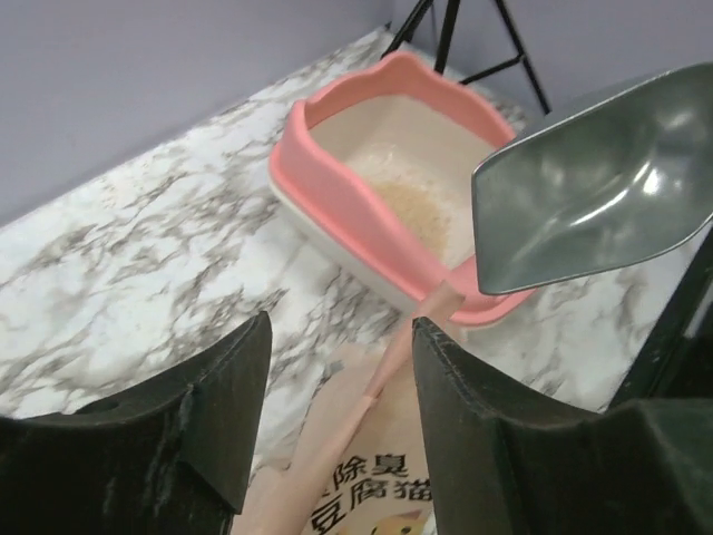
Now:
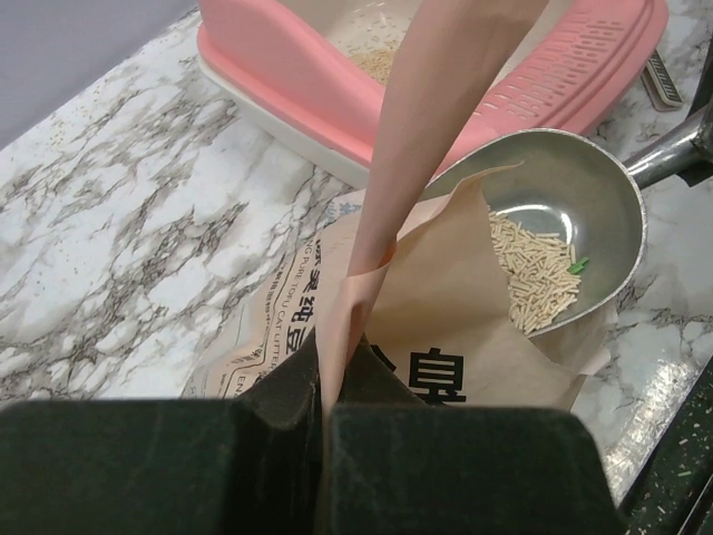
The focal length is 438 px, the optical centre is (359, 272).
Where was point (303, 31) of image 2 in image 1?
[375, 201]
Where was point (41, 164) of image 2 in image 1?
[95, 224]
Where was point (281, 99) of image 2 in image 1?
[341, 230]
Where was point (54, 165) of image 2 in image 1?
[108, 227]
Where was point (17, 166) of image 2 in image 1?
[70, 222]
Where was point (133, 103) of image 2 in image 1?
[181, 183]
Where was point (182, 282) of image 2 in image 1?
hidden
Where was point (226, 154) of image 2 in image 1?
[268, 245]
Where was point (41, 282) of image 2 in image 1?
[106, 333]
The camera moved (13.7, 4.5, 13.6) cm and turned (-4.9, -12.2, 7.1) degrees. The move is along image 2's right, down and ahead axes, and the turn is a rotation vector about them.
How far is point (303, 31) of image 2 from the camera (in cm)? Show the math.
Match in image 1: (375, 201)
Lens distortion: small
With the camera's turn undone = (375, 201) rotated by (4.9, 12.2, -7.1) degrees = (460, 152)
Disparity in x = 460 - 303 = 157 px
Pixels from centre = 460 - 359 = 101 px
Depth = (focal length · move right - pixels from centre · move ahead) / disparity = (438 · 13.7 - 101 · 13.6) / 157 = (6000.6 - 1373.6) / 157 = 4627 / 157 = 29.5 cm
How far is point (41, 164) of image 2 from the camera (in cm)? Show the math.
Match in image 1: (95, 224)
Lens distortion: small
With the camera's turn undone = (95, 224) rotated by (4.9, 12.2, -7.1) degrees = (202, 217)
Disparity in x = 202 - 41 = 161 px
Pixels from centre = 202 - 359 = -157 px
Depth = (focal length · move right - pixels from centre · move ahead) / disparity = (438 · 13.7 - (-157) · 13.6) / 161 = (6000.6 - (-2135.2)) / 161 = 8135.8 / 161 = 50.5 cm
